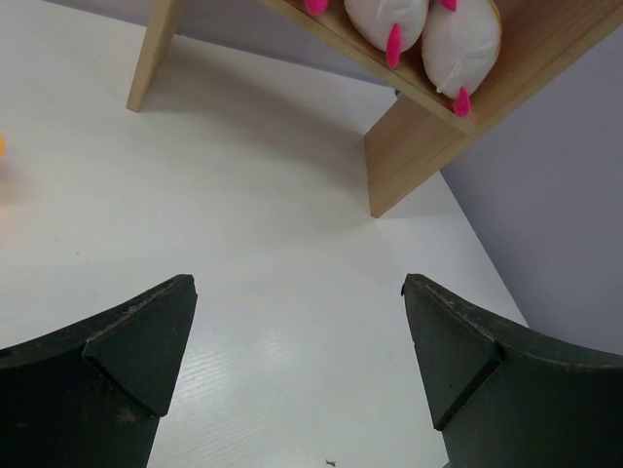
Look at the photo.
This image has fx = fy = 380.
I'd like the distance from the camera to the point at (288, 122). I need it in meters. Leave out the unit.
0.635
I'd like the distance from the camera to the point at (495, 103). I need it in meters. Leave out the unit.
0.461
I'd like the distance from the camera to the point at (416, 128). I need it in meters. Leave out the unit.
0.591
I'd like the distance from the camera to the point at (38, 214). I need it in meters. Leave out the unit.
0.352
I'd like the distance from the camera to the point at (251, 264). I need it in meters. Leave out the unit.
0.456
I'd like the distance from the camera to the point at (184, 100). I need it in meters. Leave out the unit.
0.527
